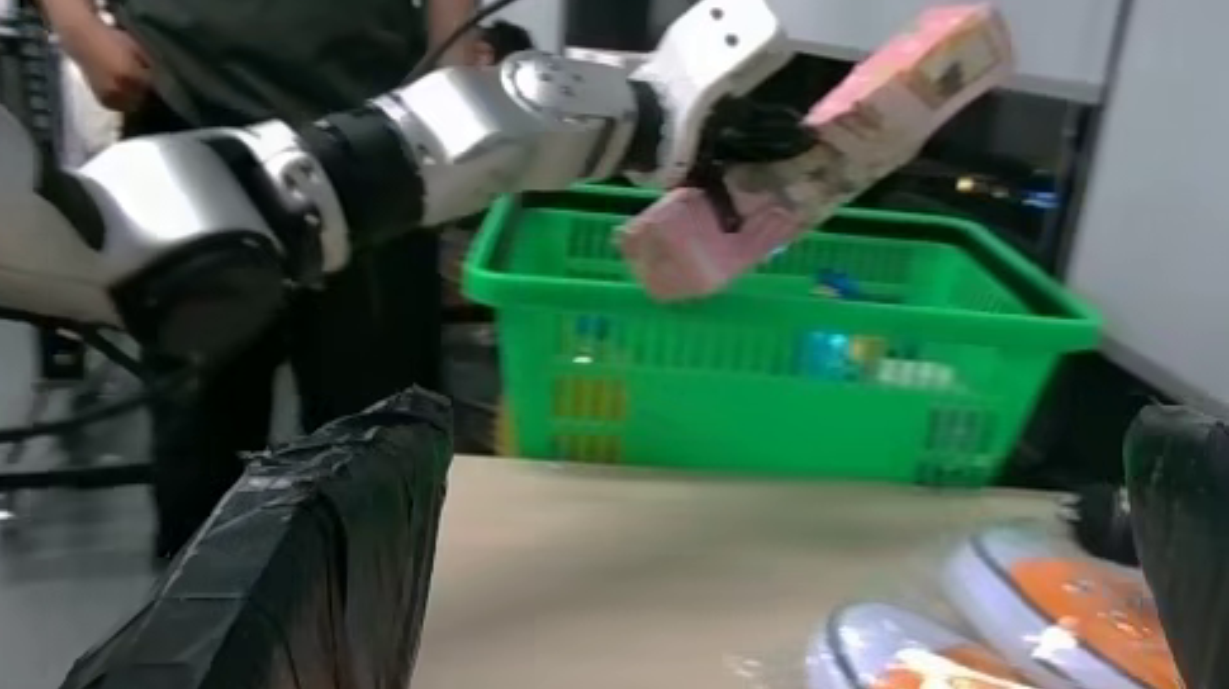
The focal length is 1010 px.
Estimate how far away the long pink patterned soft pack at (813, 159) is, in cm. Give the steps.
Physical size ≈ 22.5 cm
Opposite edges: (642, 280), (1005, 26)
Apparent size = sqrt((1005 - 642)^2 + (280 - 26)^2) = 443 px
Depth = focal length * physical size / apparent size = 1010 * 22.5 / 443 = 51.3 cm
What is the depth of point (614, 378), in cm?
62.9
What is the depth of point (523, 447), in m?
0.65
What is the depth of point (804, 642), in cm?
49.2
